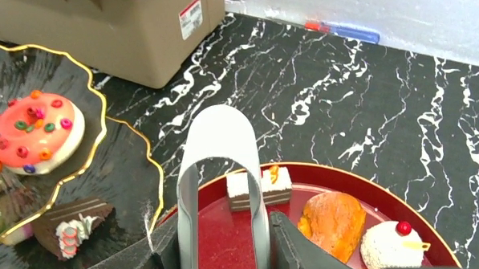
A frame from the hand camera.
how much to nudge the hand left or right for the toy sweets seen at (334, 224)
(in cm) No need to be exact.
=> right: 9 centimeters
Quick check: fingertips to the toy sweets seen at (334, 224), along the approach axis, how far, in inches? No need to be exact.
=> about 4 inches
